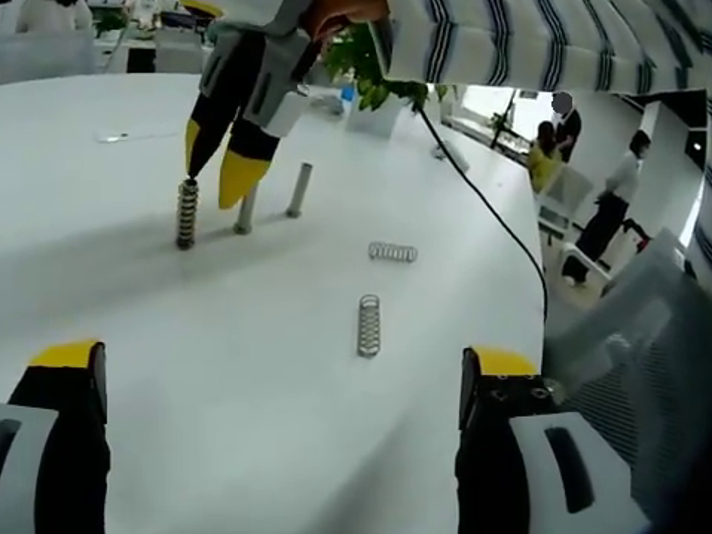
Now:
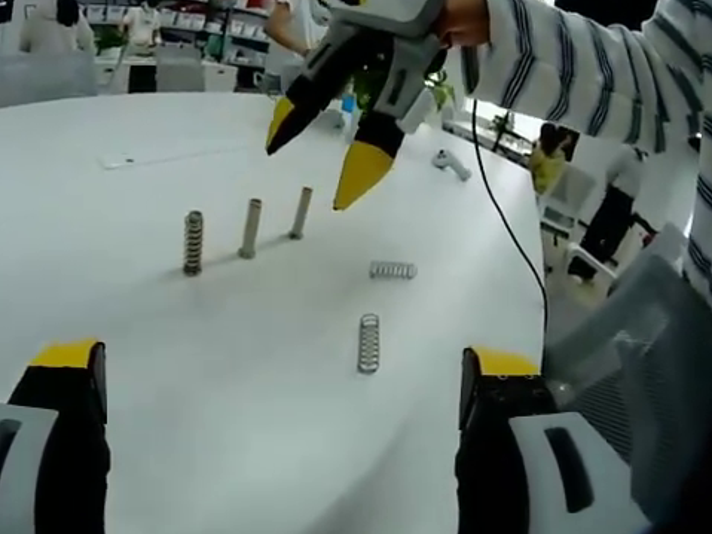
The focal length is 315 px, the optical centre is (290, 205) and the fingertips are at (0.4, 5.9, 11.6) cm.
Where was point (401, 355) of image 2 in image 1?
[401, 339]
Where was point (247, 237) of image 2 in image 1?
[243, 212]
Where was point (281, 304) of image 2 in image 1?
[278, 282]
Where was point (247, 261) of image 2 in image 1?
[243, 236]
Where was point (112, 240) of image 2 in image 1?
[103, 212]
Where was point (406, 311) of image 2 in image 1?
[407, 294]
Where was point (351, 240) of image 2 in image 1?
[350, 220]
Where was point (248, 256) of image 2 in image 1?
[244, 232]
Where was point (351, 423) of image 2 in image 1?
[350, 410]
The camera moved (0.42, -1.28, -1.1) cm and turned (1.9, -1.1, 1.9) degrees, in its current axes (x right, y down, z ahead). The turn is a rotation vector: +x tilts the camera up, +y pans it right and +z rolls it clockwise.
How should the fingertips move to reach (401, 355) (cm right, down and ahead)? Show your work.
In image 1: (401, 339)
Lens distortion: too large to triangulate
Depth by eye ≈ 22.1 cm
Right of the camera ≈ 8.9 cm
Down from the camera ≈ 12.0 cm
Offset = (right, down, depth) - fingertips = (8.9, 12.0, 22.1) - (0.4, 5.9, 11.6) = (8.5, 6.1, 10.5) cm
Would closing now pinch that exact spot? no
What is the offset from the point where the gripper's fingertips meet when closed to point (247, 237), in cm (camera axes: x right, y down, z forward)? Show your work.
In image 1: (243, 212)
Lens distortion: small
Without the rotation = (243, 212) rotated by (-1.9, 1.1, -1.9) degrees = (250, 224)
Disparity in y = 224 - 237 = -13 px
Pixels from centre = 224 - 205 = 19 px
Depth = (focal length · move down - pixels from centre · move ahead) / disparity = (315 · (-1.28) - 19 · (-1.1)) / (-13) = (-403.2 - (-20.9)) / (-13) = -382.3 / (-13) = 29.4 cm
Right of the camera = (x - centre x) · depth / focal length = (247 - 290) · 29.4 / 315 = -4.0 cm
Down from the camera = (y - centre y) · depth / focal length = (237 - 205) · 29.4 / 315 = 3.0 cm
Offset = (right, down, depth) - fingertips = (-4.0, 3.0, 29.4) - (0.4, 5.9, 11.6) = (-4.4, -2.9, 17.8) cm
Would closing now pinch that exact spot? no
